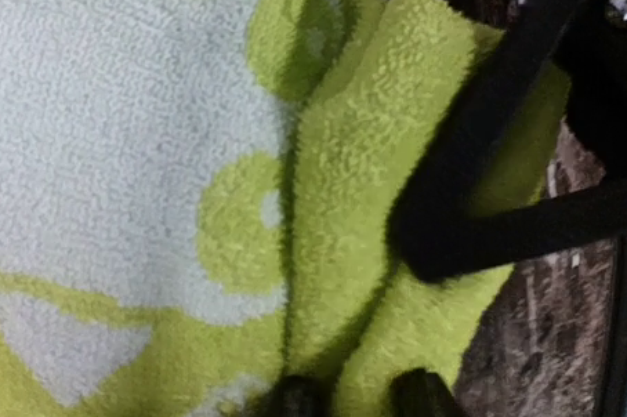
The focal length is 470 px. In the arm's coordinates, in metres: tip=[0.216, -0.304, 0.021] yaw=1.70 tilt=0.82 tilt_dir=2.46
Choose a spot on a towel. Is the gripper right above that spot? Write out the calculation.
Towel: at (180, 120)
Spot straight below the gripper: (362, 394)
Gap right in the picture ~ -0.035 m
Gap up in the picture ~ 0.057 m
Picture right, in the arm's axes = (cos(yaw), sin(yaw)) = (cos(1.70), sin(1.70)) = (-0.129, 0.992)
Picture up, in the arm's axes = (-sin(yaw), cos(yaw)) = (-0.992, -0.129)
Move = gap right * picture right + gap up * picture up = -0.035 * (-0.129, 0.992) + 0.057 * (-0.992, -0.129) = (-0.052, -0.042) m
Goal = tip + move = (0.216, -0.304) + (-0.052, -0.042) = (0.164, -0.346) m
Distance to move = sqrt((-0.052)**2 + (-0.042)**2) = 0.067 m
Lined up (within 0.02 m)? 0.067 >= 0.02, so no
